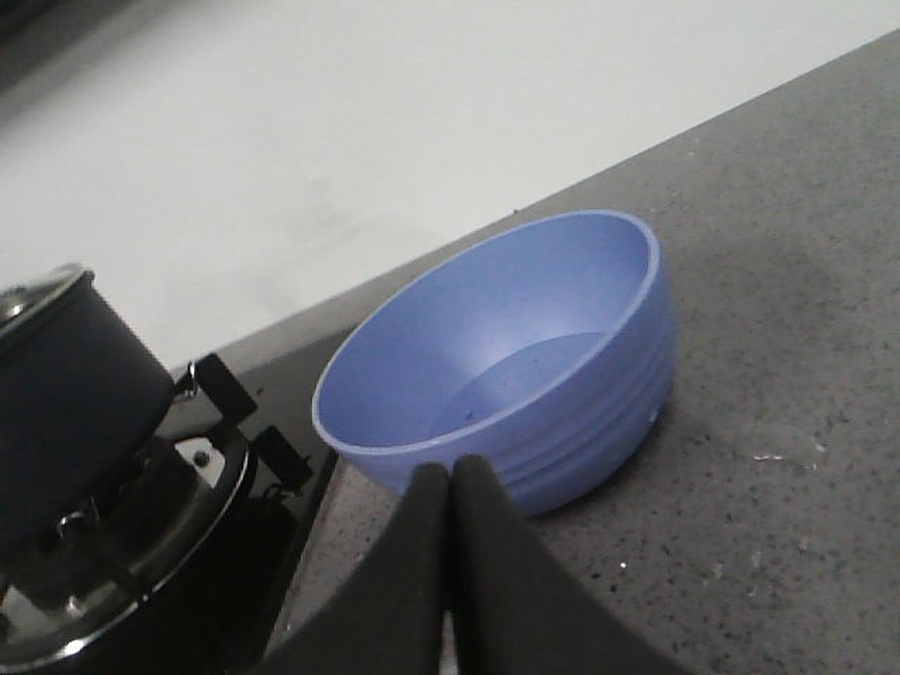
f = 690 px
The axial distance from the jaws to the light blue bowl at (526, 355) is 0.21 m.
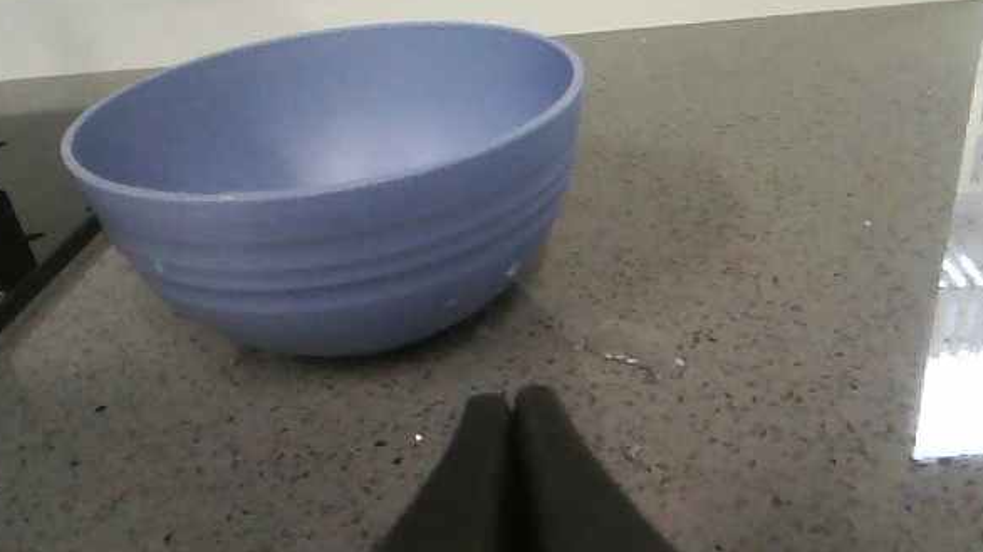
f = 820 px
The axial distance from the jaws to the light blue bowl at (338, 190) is 0.08 m.
